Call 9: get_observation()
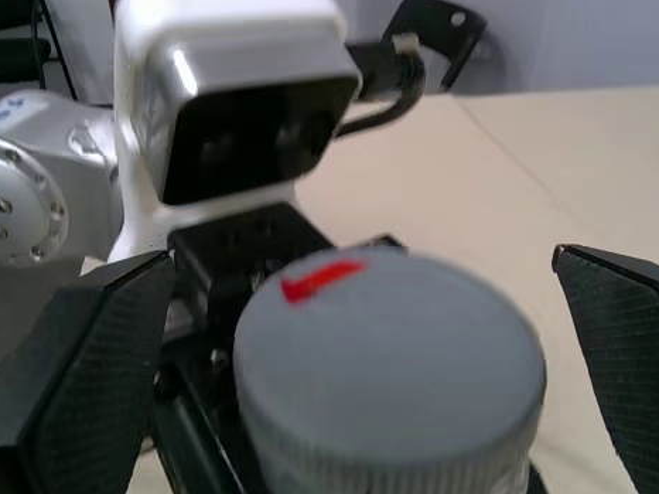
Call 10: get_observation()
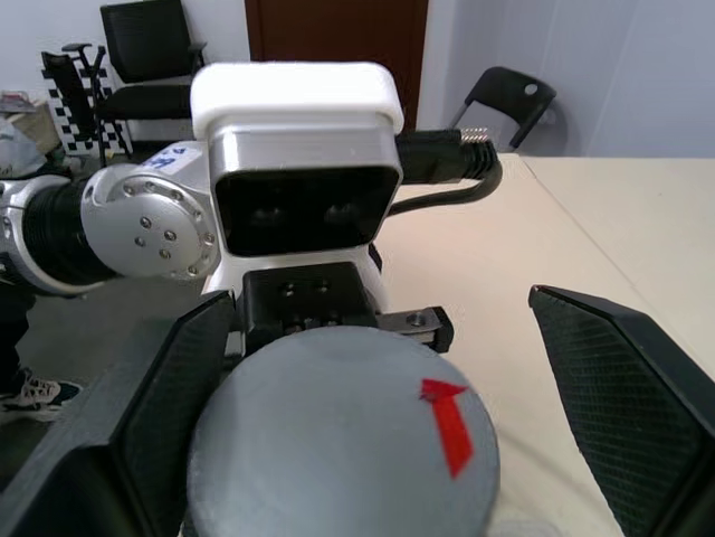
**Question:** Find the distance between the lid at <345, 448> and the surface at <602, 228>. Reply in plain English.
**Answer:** The distance is about 49.2 cm.

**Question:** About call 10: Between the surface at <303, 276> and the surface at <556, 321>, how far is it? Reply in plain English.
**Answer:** Roughly 6.8 cm.

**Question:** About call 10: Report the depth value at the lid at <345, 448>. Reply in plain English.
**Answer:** Roughly 6.3 cm.

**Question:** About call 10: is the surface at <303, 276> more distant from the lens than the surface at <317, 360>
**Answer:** Yes

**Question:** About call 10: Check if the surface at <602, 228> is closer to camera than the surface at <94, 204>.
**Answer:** No

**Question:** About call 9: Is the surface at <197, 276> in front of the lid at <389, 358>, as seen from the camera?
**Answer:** No

